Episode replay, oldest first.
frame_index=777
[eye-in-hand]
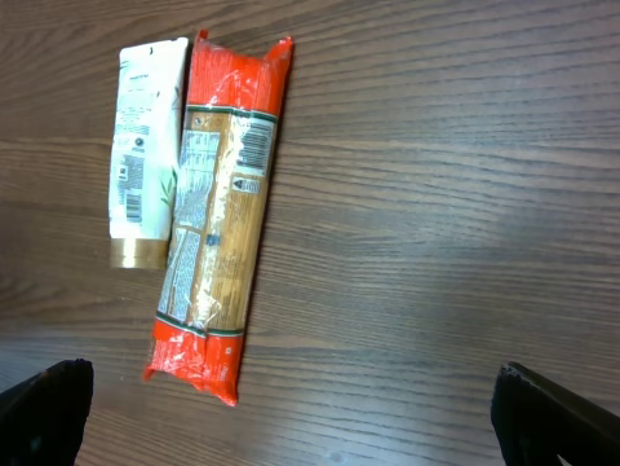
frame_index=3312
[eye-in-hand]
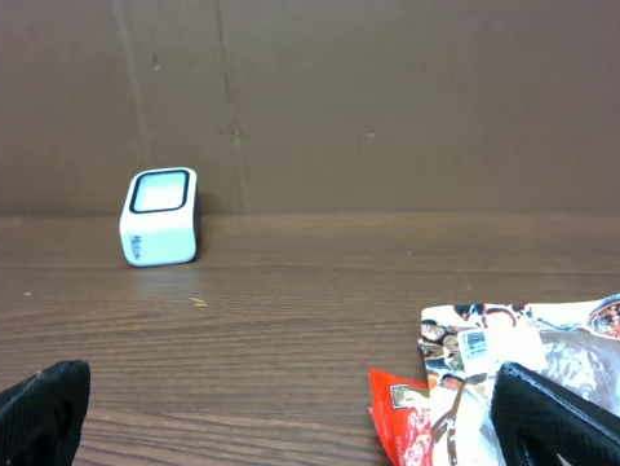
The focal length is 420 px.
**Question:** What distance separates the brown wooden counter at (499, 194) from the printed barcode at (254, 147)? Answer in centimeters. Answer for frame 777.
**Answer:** 18.5

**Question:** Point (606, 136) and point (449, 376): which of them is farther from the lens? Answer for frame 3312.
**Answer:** point (606, 136)

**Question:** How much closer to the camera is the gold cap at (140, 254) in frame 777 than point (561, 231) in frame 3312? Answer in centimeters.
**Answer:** 19.5

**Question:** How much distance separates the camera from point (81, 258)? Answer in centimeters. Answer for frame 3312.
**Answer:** 54.6

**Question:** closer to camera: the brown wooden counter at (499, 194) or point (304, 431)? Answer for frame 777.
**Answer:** brown wooden counter at (499, 194)

